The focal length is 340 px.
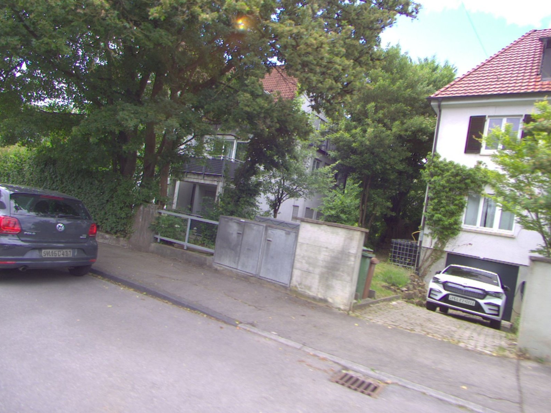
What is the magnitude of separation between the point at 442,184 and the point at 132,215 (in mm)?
11872

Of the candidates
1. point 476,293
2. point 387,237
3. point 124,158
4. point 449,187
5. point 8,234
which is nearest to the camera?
point 8,234

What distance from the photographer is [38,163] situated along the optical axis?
11.3 m

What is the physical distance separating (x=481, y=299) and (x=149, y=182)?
9183 mm

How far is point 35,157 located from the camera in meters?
11.5

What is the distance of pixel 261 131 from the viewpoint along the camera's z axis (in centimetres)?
846

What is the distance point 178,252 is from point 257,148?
375 centimetres

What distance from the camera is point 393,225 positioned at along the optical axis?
2416 centimetres

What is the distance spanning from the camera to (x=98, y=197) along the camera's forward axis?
9.70 m

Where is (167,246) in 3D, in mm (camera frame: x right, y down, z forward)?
(-2739, 986, 8665)

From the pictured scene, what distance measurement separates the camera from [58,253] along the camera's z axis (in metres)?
5.39

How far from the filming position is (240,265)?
726 centimetres

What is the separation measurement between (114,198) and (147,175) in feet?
3.59

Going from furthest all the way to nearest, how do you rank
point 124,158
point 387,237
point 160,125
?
point 387,237, point 124,158, point 160,125

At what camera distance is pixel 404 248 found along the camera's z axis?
15.2 m

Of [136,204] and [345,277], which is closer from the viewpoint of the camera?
[345,277]

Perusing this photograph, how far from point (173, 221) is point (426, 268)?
1096 cm

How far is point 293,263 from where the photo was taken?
6.60 metres

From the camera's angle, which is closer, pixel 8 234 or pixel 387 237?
pixel 8 234

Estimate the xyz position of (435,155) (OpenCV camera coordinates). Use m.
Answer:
(6.85, -2.10, 14.47)

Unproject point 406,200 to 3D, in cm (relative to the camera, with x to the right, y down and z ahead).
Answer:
(1107, -49, 2860)

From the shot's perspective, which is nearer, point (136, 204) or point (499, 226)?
point (136, 204)

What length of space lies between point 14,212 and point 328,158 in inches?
640
